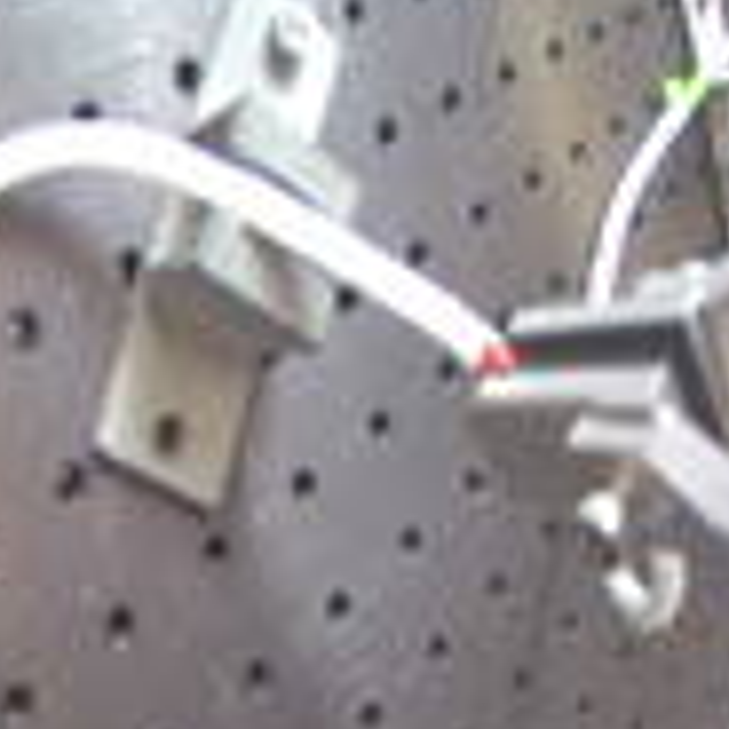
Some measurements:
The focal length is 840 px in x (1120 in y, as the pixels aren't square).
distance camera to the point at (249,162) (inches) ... 6.1
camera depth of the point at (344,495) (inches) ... 7.9
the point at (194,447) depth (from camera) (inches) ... 6.7
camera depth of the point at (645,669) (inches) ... 11.0
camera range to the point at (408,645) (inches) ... 8.3
